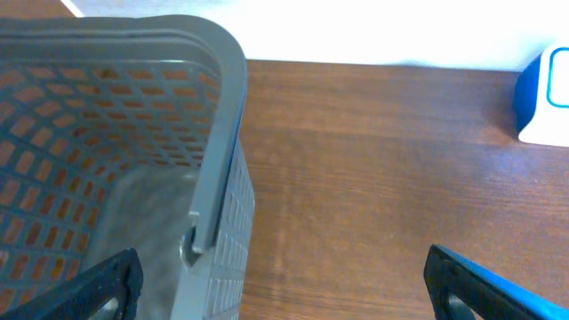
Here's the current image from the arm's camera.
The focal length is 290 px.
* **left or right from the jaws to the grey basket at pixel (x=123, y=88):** left
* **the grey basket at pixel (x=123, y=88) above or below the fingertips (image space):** above
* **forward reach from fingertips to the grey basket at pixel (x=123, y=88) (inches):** 10
